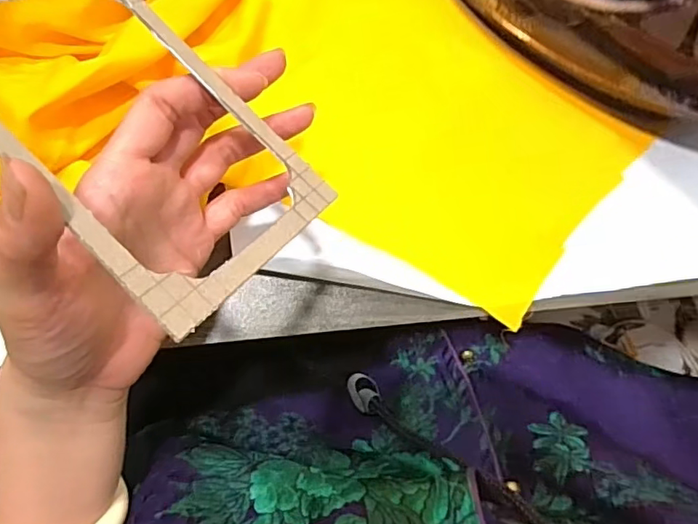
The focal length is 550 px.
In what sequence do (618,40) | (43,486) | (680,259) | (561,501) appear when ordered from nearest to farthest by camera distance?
(43,486) < (561,501) < (618,40) < (680,259)

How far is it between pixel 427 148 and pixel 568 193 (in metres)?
0.090

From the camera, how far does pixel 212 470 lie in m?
0.305

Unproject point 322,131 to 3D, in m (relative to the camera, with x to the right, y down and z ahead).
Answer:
(-0.020, -0.085, 0.354)

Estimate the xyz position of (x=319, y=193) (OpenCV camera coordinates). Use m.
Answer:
(-0.013, -0.027, 0.215)

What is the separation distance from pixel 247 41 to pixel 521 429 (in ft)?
0.950

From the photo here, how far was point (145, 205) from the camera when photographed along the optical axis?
0.217 meters

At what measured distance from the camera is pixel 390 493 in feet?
0.884

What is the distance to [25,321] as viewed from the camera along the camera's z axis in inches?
6.69

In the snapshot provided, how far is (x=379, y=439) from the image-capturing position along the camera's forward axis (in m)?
0.370

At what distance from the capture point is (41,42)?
0.970 feet

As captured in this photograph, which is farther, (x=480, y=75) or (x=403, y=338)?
(x=403, y=338)

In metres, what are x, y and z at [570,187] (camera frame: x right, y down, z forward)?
(0.133, -0.047, 0.368)

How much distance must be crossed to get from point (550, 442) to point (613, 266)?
12.0cm

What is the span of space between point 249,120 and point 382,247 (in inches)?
6.40

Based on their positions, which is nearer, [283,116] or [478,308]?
[283,116]

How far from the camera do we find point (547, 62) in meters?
0.360

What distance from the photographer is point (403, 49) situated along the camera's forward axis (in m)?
0.365

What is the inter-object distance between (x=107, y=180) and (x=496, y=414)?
0.876 ft

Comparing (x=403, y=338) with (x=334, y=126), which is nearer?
(x=334, y=126)

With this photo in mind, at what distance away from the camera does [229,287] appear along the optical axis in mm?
168

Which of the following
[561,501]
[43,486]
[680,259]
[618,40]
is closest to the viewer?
[43,486]

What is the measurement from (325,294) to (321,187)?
0.438ft
